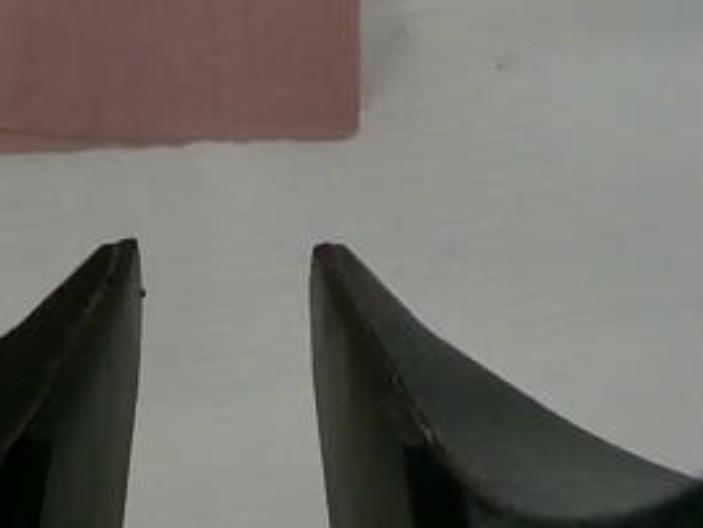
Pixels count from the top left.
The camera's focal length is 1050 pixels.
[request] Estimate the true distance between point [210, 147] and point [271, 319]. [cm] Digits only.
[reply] 4.4
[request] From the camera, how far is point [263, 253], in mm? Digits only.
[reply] 218
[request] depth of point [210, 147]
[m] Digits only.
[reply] 0.203
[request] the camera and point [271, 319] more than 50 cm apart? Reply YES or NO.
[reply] NO
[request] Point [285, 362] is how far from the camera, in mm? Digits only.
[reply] 235
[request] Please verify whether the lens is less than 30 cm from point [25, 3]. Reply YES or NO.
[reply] YES
